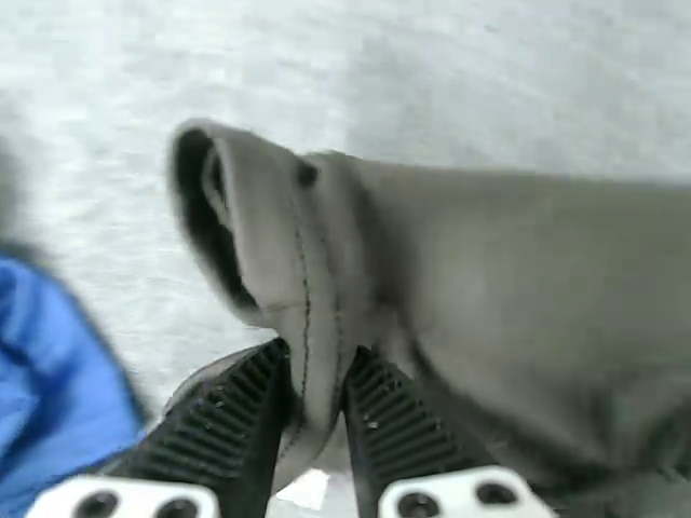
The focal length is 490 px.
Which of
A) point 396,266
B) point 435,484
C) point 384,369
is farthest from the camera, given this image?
point 396,266

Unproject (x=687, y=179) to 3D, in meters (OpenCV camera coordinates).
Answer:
(0.130, -0.027, 0.180)

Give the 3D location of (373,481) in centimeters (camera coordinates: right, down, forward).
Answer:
(0.6, 3.7, 8.0)

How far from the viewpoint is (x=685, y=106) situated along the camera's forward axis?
6.94 inches

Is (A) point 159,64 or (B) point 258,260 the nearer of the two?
(B) point 258,260

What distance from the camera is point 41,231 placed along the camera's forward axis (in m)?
0.194

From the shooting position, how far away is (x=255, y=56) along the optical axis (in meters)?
0.178

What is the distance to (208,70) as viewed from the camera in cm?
18.0

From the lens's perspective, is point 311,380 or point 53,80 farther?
point 53,80

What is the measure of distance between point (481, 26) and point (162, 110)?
0.119 m

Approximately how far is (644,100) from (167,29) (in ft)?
0.568

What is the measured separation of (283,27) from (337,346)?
0.399ft

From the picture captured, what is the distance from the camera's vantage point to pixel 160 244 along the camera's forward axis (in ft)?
0.632

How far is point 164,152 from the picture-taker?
18.6 cm

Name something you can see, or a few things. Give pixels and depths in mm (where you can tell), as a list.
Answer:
- dark olive shirt (507,281)
- blue garments (43,366): 191 mm

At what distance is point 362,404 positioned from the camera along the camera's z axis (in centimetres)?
10.0

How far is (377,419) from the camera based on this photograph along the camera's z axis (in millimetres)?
95

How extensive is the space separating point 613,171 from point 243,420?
0.161 meters
